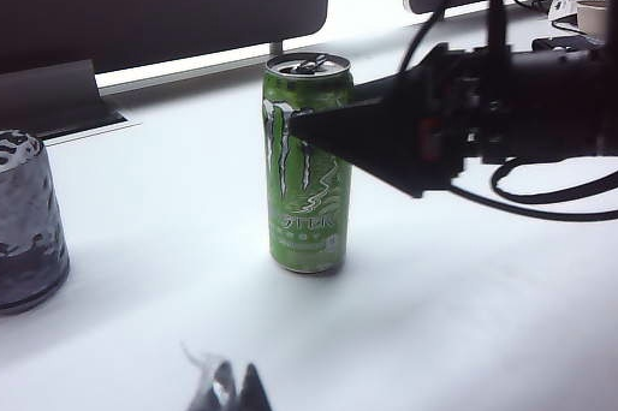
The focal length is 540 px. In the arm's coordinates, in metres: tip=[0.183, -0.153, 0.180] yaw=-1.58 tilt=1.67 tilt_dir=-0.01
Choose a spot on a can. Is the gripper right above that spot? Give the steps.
Can: pixel (308, 180)
Going straight down, the gripper lands: below the picture
Error right in the picture: about 0.014 m
Error up in the picture: about 0.246 m
Picture right, in the arm's axes = (cos(yaw), sin(yaw)) = (cos(-1.58), sin(-1.58)) = (-0.009, -1.000)
Picture up, in the arm's axes = (-sin(yaw), cos(yaw)) = (1.000, -0.009)
Move = error right * picture right + error up * picture up = 0.014 * (-0.009, -1.000) + 0.246 * (1.000, -0.009) = (0.246, -0.016) m
New position = tip + move = (0.183, -0.153) + (0.246, -0.016) = (0.429, -0.169) m
Distance to move = sqrt(0.246^2 + (-0.016)^2) = 0.247 m
Lined up (within 0.02 m)? 0.247 >= 0.02, so no
